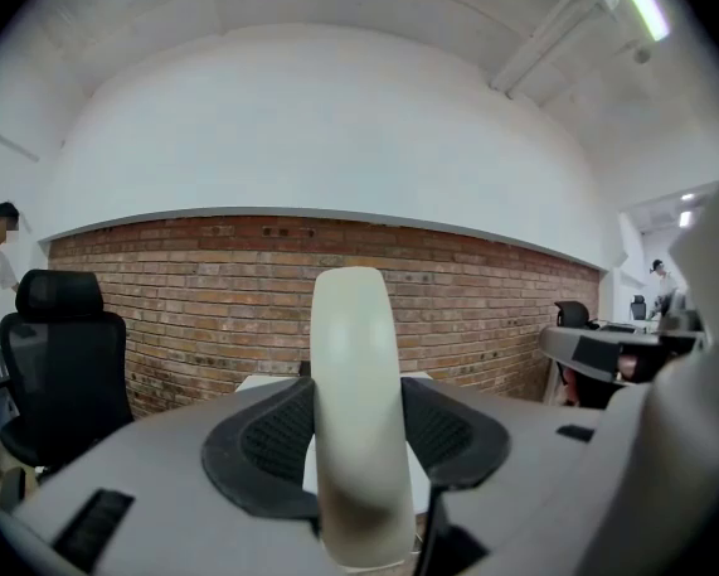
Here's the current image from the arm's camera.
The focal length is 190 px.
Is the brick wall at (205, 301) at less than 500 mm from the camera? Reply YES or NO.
NO
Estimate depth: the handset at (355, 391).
87 mm, roughly.
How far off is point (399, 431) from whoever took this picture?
The depth is 82 mm.
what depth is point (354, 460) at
Maybe 72 mm.
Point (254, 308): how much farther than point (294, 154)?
Point (254, 308) is farther by 114 mm.
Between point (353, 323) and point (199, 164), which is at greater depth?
Probably point (199, 164).
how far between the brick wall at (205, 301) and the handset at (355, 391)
The distance is about 920 mm.
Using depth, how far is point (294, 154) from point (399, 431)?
That's roughly 857 mm.
